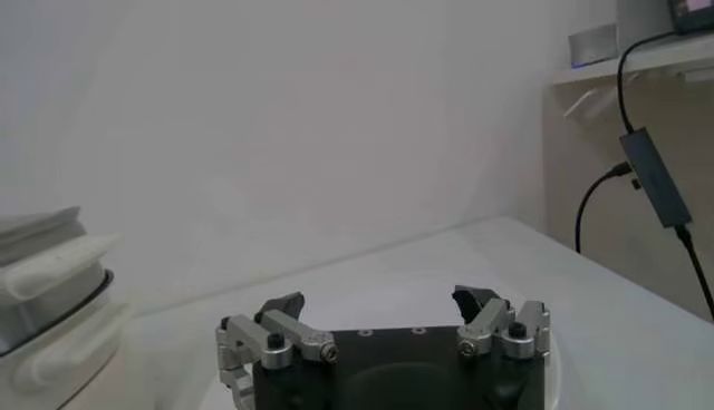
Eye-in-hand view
The camera depth at the spot at (317, 295) is 54.6 centimetres.
The spot at (433, 139) sits 63.3 centimetres from the camera.
The depth of the spot at (615, 387) is 26.5 centimetres.
The camera depth at the spot at (339, 110) is 60.3 centimetres.
The straight-line distance between the spot at (317, 295) and the spot at (291, 99) is 31.1 centimetres.
Straight-line distance, the spot at (555, 145) to the spot at (3, 126): 90.2 centimetres.
Along the camera's viewing axis, the spot at (291, 99) is 59.0 centimetres out.
